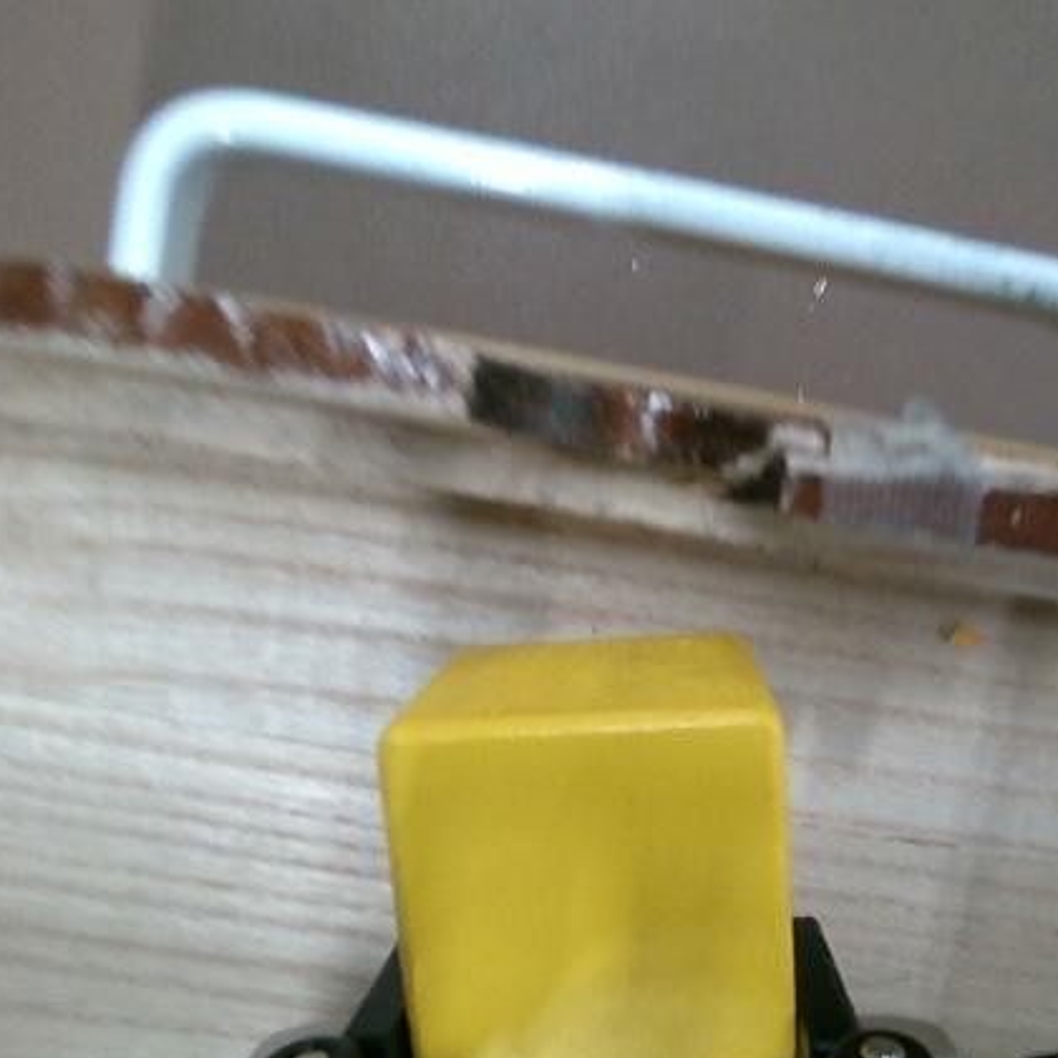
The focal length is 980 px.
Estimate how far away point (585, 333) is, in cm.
28.9
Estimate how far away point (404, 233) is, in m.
0.28
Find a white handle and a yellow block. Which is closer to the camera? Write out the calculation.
White handle: at (177, 157), depth ≈ 14.3 cm
Yellow block: at (585, 792), depth ≈ 11.4 cm
Depths: 11.4 < 14.3
Closer to the camera: yellow block
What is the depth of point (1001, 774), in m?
0.20
